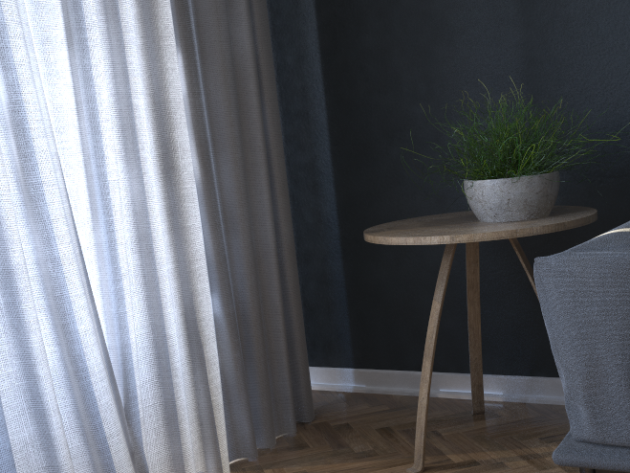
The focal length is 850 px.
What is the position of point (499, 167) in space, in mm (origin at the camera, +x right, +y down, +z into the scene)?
(441, -165, 2030)

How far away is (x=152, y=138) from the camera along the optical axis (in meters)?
2.13

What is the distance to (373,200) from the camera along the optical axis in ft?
9.09

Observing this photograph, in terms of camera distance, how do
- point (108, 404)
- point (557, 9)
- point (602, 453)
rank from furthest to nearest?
point (557, 9), point (108, 404), point (602, 453)

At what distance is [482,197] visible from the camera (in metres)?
2.07

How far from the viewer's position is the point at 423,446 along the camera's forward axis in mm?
2122

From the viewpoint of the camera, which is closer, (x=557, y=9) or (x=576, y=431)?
(x=576, y=431)

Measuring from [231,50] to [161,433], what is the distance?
3.40 ft

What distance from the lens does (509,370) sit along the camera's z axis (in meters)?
2.61

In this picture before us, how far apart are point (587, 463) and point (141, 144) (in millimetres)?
1214

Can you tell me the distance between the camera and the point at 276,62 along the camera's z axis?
114 inches

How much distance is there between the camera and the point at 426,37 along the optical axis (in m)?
2.60

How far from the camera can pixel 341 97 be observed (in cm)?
278

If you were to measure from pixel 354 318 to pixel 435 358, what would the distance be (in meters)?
0.31

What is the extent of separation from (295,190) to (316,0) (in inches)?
24.6

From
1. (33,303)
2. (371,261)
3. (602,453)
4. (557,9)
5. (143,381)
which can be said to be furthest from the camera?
(371,261)

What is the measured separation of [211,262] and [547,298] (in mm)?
964

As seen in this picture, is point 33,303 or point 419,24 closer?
point 33,303

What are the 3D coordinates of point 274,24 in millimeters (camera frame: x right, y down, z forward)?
(-134, -707, 2868)

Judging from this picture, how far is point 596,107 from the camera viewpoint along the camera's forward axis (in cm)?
237

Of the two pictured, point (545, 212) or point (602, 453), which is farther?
point (545, 212)

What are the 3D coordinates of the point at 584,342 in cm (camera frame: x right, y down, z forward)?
(50, 20, 156)

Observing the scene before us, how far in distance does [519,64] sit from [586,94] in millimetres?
212
